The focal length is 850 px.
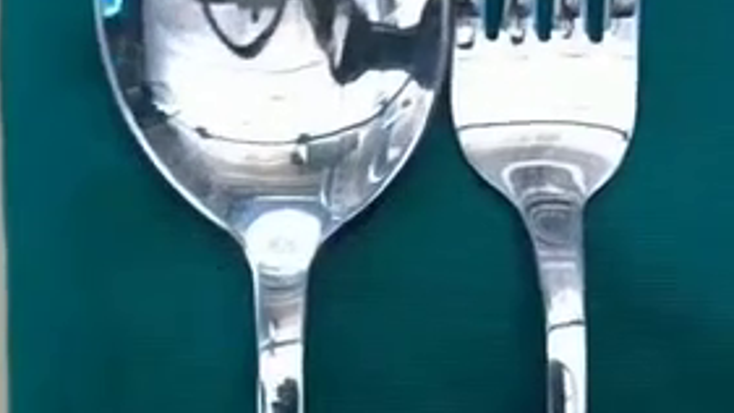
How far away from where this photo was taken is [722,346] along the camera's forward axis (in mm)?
101

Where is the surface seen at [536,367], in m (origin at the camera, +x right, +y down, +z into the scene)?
(0.021, 0.020, 0.101)

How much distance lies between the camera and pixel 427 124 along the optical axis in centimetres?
10.4

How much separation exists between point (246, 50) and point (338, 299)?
0.03 m

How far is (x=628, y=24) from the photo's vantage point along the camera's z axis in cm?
10.7

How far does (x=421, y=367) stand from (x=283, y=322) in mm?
17

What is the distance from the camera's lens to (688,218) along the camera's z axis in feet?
0.34

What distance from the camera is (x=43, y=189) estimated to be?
10.5 cm

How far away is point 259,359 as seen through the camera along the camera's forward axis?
0.10 metres

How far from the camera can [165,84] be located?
10.4 centimetres

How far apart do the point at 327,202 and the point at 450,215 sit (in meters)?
0.01

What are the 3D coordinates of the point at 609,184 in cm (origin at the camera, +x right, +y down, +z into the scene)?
(3.0, -0.3, 10.4)

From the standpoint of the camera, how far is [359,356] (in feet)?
0.33

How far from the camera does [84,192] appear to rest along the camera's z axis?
105 millimetres

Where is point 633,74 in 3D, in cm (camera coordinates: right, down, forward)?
(3.4, -1.7, 10.7)

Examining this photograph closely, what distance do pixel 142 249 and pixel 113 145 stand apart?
1.3 cm

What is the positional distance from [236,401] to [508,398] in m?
0.03
